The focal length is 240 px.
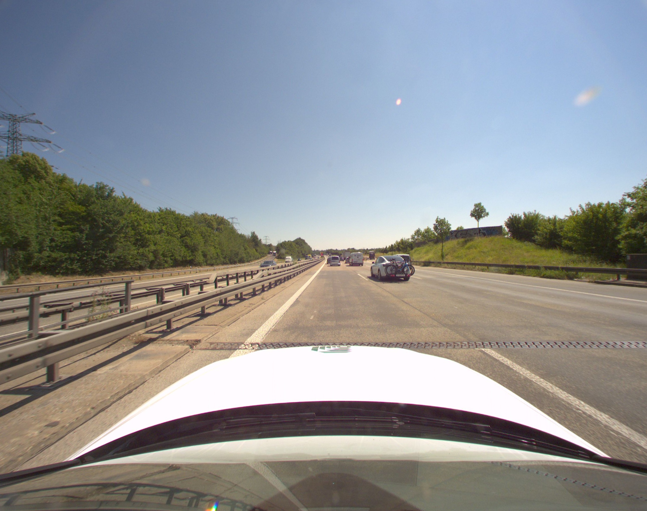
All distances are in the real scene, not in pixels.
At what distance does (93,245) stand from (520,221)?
56544 millimetres

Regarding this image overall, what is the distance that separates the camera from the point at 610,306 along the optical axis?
6842 mm

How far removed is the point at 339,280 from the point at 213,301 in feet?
35.2

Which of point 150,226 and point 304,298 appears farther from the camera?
point 150,226

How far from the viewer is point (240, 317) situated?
614cm

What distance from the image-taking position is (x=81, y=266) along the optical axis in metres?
27.0

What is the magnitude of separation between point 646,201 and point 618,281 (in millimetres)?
8108

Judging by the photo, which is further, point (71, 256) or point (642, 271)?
point (71, 256)

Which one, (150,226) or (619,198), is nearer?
(619,198)

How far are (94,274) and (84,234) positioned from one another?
505 cm

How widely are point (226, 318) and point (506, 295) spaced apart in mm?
9479

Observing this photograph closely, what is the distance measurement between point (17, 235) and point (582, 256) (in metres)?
51.1

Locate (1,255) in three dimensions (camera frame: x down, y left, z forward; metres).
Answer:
(0.15, 28.03, 20.78)

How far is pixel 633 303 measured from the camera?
7.28 meters

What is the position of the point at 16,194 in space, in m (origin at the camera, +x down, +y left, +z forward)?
(-4.85, 25.55, 19.83)

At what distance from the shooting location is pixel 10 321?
4.40 m

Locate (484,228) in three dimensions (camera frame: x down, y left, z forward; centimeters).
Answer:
(-463, -2870, 4441)

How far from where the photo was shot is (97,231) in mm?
27970

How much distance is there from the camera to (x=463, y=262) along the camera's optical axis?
1061 inches

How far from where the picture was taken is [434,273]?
66.4 ft

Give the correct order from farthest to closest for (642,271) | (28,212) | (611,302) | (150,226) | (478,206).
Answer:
1. (478,206)
2. (150,226)
3. (28,212)
4. (642,271)
5. (611,302)

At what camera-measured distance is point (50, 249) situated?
81.3 ft

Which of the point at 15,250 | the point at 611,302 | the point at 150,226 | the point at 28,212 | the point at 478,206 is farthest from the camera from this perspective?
the point at 478,206
